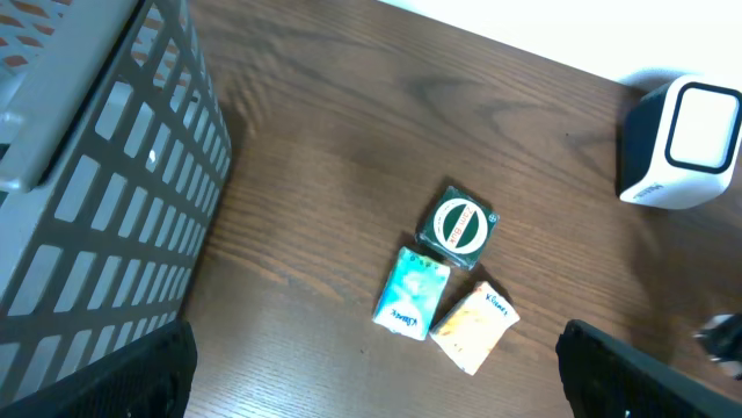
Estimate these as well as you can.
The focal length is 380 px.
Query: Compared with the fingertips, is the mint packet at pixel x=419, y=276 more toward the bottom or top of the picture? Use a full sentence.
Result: The mint packet at pixel x=419, y=276 is nearer the top of the picture than the fingertips.
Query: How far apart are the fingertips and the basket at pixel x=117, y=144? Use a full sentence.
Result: Distance from the claw tips to the basket at pixel x=117, y=144 is estimated at 15 cm.
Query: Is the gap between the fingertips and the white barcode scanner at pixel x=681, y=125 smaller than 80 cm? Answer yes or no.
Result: Yes
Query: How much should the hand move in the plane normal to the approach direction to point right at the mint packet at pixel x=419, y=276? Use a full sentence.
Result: The sideways and vertical offset from the gripper's axis to the mint packet at pixel x=419, y=276 is 4 cm to the right and 14 cm down.
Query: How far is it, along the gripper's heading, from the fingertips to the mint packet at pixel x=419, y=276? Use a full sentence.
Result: To be level with the mint packet at pixel x=419, y=276, the gripper must still advance 22 cm.
